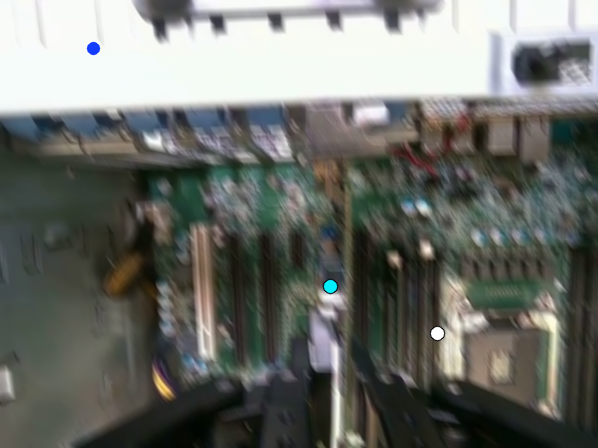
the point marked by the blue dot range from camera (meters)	0.094
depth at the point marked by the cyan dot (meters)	0.148
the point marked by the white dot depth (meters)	0.254
